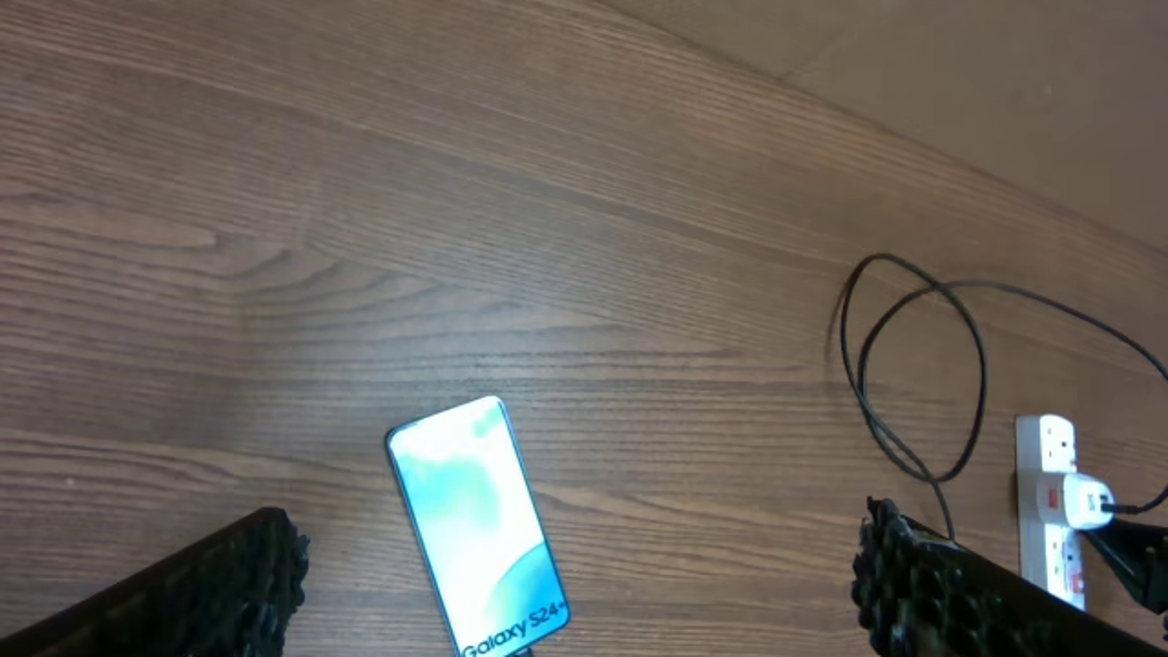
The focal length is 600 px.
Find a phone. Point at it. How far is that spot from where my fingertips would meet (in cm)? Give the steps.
Where the fingertips would meet: pixel (579, 539), depth ≈ 9.5 cm
Phone: pixel (457, 458), depth ≈ 37.1 cm
Forward = object depth - fingertip depth = 37.1 - 9.5 = 27.6 cm
Right of the fingertips ≈ -8.0 cm
Down from the fingertips ≈ 4.7 cm
Straight-line distance = √(forward² + right² + down²) = √(27.6² + (-8.0)² + 4.7²) = 29.1 cm
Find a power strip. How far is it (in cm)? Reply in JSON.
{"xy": [1044, 431], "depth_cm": 58.2}
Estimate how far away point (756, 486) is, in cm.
46.8
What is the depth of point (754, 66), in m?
0.53
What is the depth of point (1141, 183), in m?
0.64
